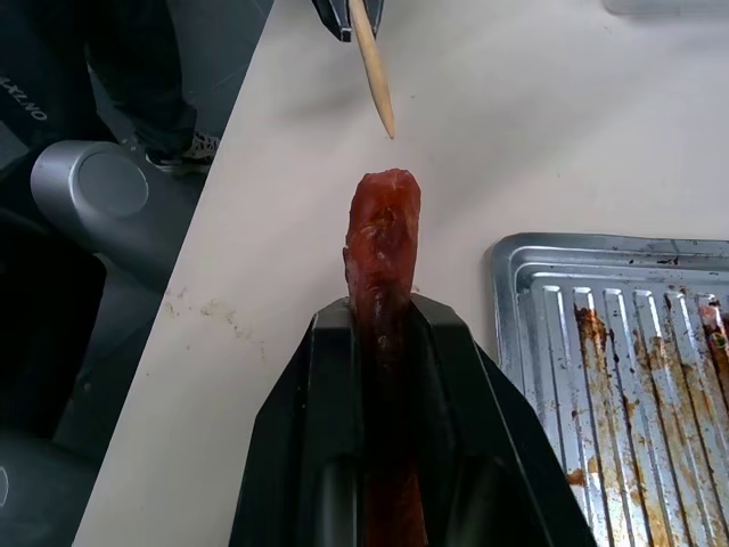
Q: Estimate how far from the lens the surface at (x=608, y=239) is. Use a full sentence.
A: The distance from the camera to the surface at (x=608, y=239) is 0.176 m.
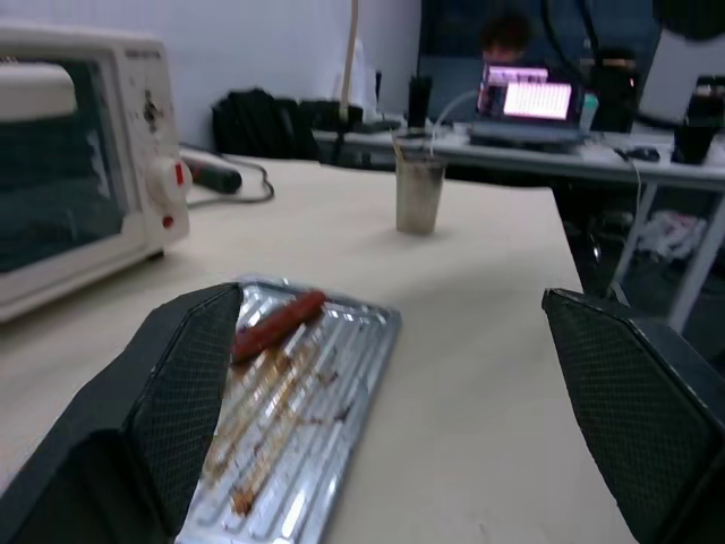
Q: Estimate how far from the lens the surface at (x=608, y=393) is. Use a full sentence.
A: The distance from the camera to the surface at (x=608, y=393) is 0.078 m.
